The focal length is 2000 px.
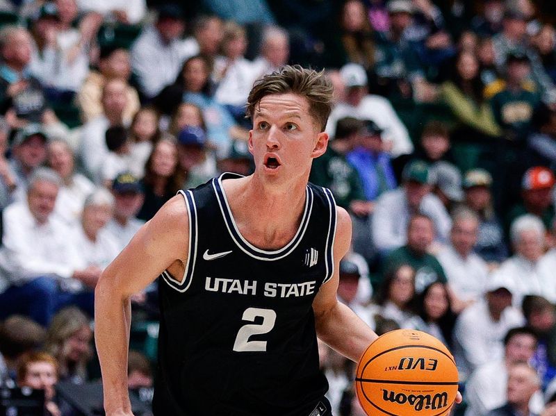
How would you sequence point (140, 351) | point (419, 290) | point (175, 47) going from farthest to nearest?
point (175, 47) → point (419, 290) → point (140, 351)

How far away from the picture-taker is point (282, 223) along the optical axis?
24.3ft

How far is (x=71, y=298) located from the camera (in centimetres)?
1451

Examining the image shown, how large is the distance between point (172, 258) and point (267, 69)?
1448 cm

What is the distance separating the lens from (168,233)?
22.8 ft

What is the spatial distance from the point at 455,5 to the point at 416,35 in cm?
368

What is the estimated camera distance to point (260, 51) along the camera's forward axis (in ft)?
72.7

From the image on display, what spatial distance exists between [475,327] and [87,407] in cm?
654

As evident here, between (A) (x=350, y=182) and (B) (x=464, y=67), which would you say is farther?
(B) (x=464, y=67)

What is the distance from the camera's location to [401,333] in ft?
25.8

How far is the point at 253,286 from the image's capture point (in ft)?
23.8

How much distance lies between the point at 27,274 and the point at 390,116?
871cm

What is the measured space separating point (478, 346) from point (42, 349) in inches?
200

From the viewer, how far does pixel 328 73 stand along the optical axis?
21.7 metres

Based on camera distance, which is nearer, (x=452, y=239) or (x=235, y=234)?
(x=235, y=234)

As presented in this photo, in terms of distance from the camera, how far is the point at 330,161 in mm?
19031

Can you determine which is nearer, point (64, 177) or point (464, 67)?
point (64, 177)

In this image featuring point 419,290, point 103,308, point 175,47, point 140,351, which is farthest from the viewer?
point 175,47

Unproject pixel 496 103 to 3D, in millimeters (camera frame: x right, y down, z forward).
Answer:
(2631, -1263, 24078)

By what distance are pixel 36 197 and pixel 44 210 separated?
0.12 metres

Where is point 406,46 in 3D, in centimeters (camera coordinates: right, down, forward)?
(164, -205, 2544)

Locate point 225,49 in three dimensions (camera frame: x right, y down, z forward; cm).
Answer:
(-55, -167, 2109)

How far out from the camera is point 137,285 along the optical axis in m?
7.05
